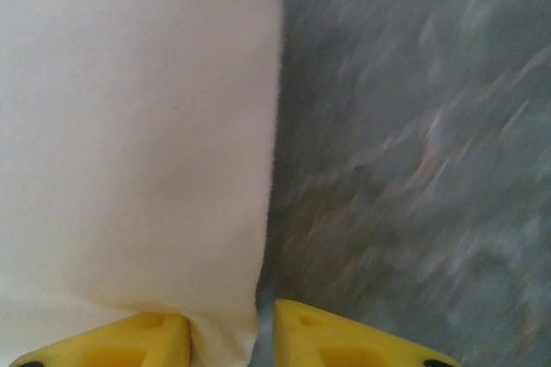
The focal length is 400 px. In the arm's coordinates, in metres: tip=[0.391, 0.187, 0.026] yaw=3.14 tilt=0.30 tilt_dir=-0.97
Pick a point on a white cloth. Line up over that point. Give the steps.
White cloth: at (92, 72)
Spot straight below the gripper: (236, 309)
Gap right in the image ~ -0.034 m
Gap up in the image ~ 0.057 m
Image right, in the arm's axes = (cos(yaw), sin(yaw)) = (cos(3.14), sin(3.14)) = (-1.000, 0.002)
Image up, in the arm's axes = (-sin(yaw), cos(yaw)) = (-0.002, -1.000)
Move = gap right * image right + gap up * image up = -0.034 * (-1.000, 0.002) + 0.057 * (-0.002, -1.000) = (0.034, -0.057) m
New position = tip + move = (0.391, 0.187) + (0.034, -0.057) = (0.425, 0.130) m
Distance to move = sqrt(0.034**2 + (-0.057)**2) = 0.066 m
Lined up already (within 0.02 m)? 0.066 >= 0.02, so no
